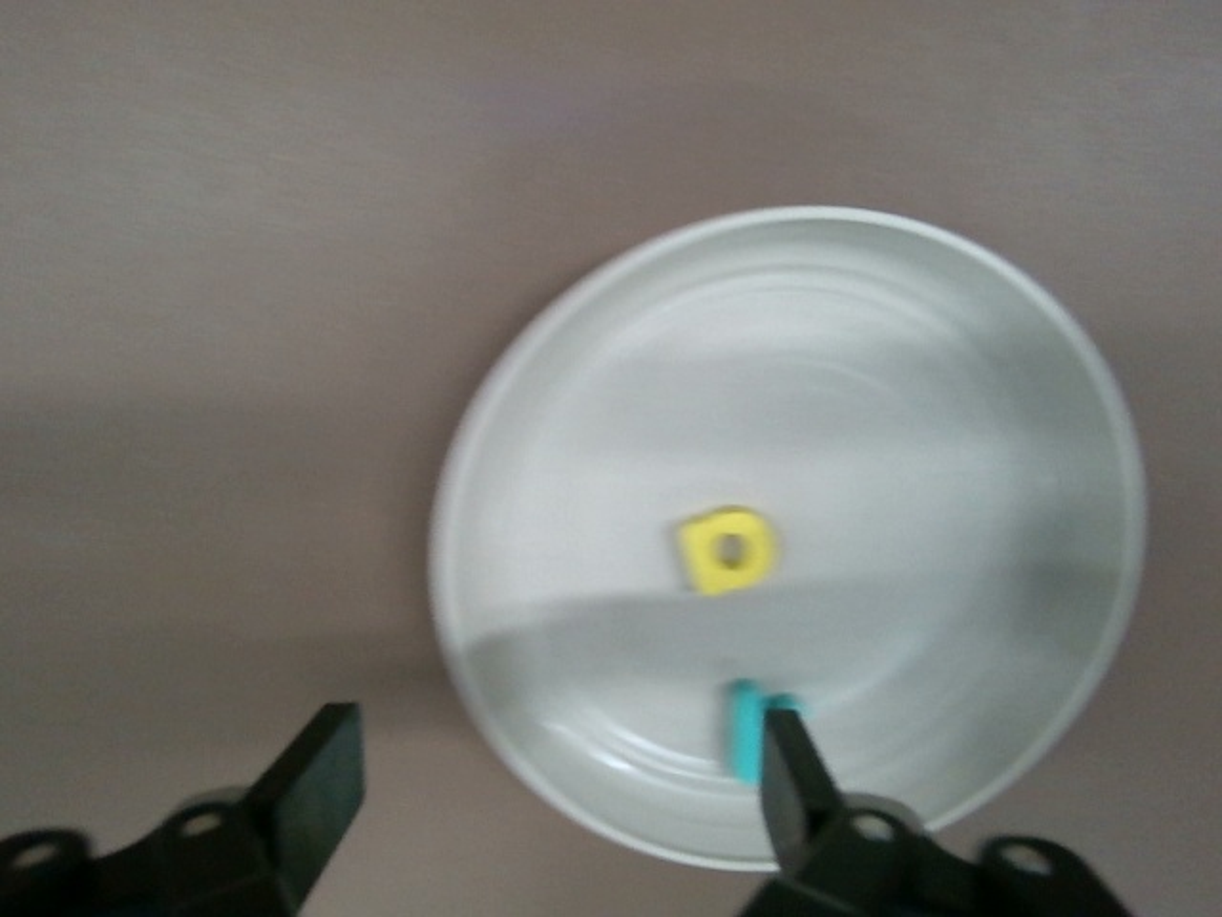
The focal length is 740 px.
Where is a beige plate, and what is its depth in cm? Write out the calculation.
Location: (860, 419)
Edges: (434, 622), (1136, 446)
Apparent size = sqrt((1136 - 434)**2 + (622 - 446)**2) = 724 px
Actual size ~ 20.0 cm
Distance = focal length * actual size / apparent size = 740 * 20.0 / 724 = 20.4 cm
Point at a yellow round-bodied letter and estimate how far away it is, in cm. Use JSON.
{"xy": [724, 551], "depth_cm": 22.4}
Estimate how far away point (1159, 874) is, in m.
0.266
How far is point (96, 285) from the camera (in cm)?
20.4
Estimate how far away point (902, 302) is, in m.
0.202
